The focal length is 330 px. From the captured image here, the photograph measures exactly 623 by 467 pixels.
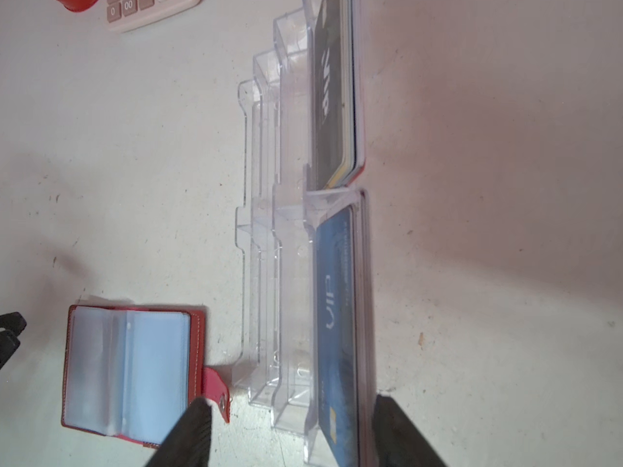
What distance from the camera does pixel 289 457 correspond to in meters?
0.225

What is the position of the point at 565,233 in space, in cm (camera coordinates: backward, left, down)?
(-19.0, -13.8, 0.0)

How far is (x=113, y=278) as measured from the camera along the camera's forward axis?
29.4 centimetres

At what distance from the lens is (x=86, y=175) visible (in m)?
0.320

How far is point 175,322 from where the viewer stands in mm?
258

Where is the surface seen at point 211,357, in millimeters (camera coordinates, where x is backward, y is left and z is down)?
(-252, 79, 91)

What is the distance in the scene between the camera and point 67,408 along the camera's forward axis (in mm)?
281

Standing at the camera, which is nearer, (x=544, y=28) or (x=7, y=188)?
(x=544, y=28)

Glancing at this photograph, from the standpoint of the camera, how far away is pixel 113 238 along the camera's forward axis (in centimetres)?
29.9

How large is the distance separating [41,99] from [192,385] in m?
0.363

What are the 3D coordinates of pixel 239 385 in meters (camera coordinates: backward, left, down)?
(-0.242, 0.055, 0.106)

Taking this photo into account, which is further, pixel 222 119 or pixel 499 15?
pixel 222 119

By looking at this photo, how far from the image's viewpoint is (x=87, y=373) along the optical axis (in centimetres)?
27.7

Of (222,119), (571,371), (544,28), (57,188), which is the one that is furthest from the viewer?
(57,188)

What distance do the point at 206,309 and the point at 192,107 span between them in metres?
0.166

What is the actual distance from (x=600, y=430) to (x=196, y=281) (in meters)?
0.261

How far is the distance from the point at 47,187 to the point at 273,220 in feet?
0.921

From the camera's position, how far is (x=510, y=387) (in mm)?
190

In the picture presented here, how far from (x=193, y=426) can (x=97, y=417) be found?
0.871ft

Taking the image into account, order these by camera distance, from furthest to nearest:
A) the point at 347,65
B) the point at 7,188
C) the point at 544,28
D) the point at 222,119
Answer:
the point at 7,188, the point at 222,119, the point at 544,28, the point at 347,65

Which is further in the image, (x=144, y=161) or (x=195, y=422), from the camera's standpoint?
(x=144, y=161)

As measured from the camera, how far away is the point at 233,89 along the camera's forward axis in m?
0.272

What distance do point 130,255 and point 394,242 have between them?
23.3 centimetres
